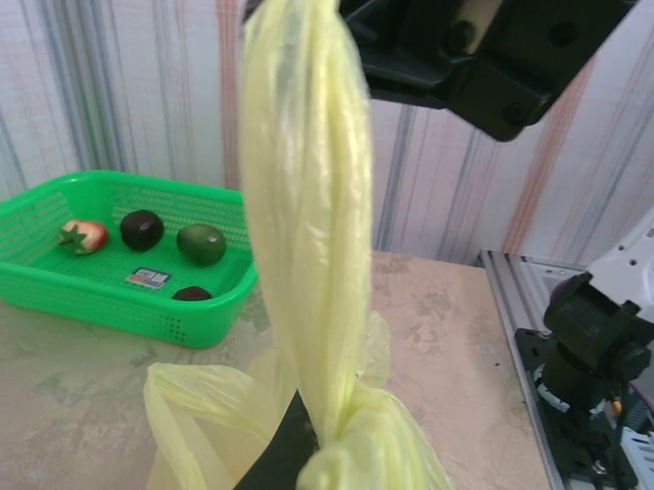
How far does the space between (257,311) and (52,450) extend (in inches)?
10.03

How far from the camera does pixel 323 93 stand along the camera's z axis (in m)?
0.088

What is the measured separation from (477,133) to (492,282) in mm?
240

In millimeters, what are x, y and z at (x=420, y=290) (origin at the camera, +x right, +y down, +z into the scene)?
(148, 73, 605)

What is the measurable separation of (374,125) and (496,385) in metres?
0.421

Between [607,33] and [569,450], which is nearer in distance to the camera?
[607,33]

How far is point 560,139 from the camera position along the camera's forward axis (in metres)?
0.611

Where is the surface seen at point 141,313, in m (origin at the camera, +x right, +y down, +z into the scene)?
(-0.198, 0.078, 0.433)

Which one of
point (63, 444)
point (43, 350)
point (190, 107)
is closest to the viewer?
point (63, 444)

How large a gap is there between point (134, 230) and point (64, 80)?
0.301 metres

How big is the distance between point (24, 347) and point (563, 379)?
0.595 m

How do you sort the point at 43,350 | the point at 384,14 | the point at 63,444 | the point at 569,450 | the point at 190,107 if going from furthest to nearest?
the point at 190,107, the point at 43,350, the point at 569,450, the point at 63,444, the point at 384,14

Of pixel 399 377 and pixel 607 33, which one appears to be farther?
pixel 399 377

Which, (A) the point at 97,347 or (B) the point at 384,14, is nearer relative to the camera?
(B) the point at 384,14

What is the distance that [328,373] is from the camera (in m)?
0.097

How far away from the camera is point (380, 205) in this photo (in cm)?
71.8

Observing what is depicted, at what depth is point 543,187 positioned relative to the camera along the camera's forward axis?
653 mm

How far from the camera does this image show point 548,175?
64.2 centimetres

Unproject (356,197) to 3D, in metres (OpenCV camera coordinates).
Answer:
(0.008, -0.010, 0.092)

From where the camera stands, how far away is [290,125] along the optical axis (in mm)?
89

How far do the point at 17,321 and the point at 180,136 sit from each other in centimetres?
38.9

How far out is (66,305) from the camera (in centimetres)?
46.0

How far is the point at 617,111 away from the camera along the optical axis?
0.580m
